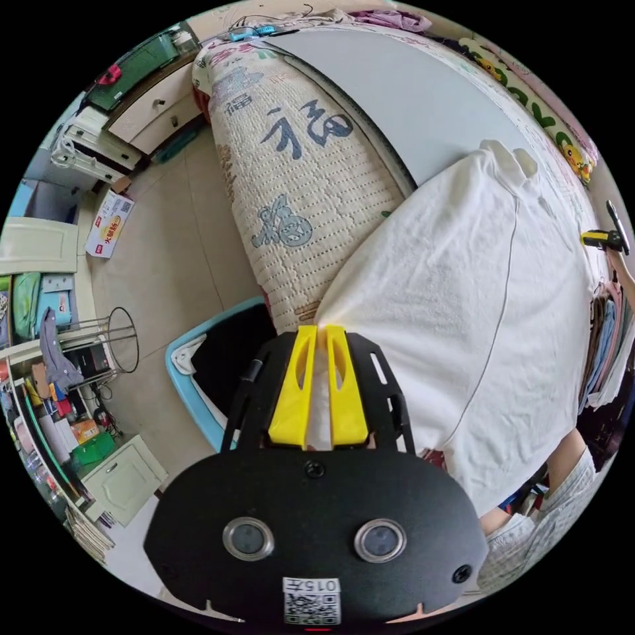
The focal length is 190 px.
<question>What's the spatial distance between pixel x=357, y=296 and pixel x=177, y=270, in inches? Number only.</question>
<answer>33.7</answer>
<question>Looking at this photo, would you say pixel x=188, y=276 is nearer to the camera than pixel x=294, y=160?</question>
<answer>No.</answer>
<question>Which would the camera see as farther away: pixel x=260, y=237 or pixel x=178, y=352?</question>
<answer>pixel x=178, y=352</answer>
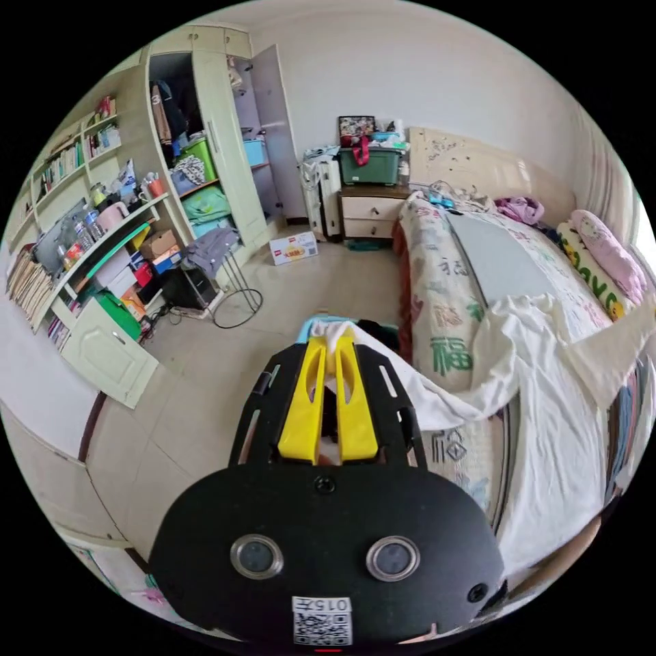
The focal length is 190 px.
<question>What's the spatial distance between pixel x=215, y=341 and pixel x=211, y=487, in inches? Number only.</question>
<answer>52.4</answer>
<question>Looking at this photo, would you say pixel x=232, y=313 is nearer to the camera than pixel x=211, y=487?</question>
<answer>No.</answer>
<question>Which would the camera see as farther away: pixel x=249, y=260 or pixel x=293, y=419?</question>
<answer>pixel x=249, y=260</answer>
